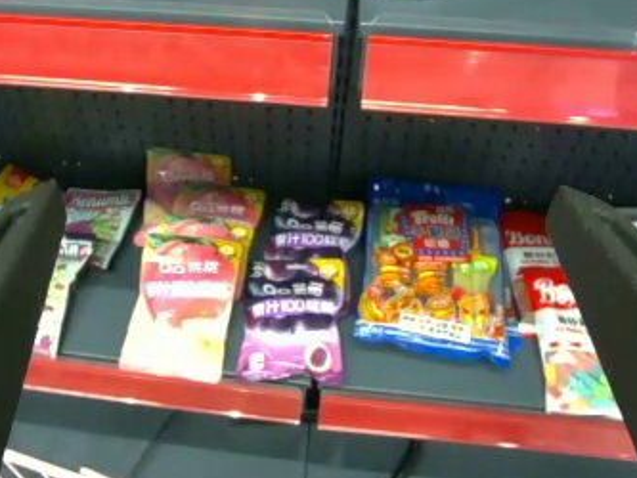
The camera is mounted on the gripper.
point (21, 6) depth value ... 34.4 cm
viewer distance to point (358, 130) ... 75.3 cm
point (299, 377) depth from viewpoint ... 63.9 cm
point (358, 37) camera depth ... 34.4 cm
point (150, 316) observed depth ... 66.8 cm
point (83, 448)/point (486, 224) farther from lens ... point (83, 448)
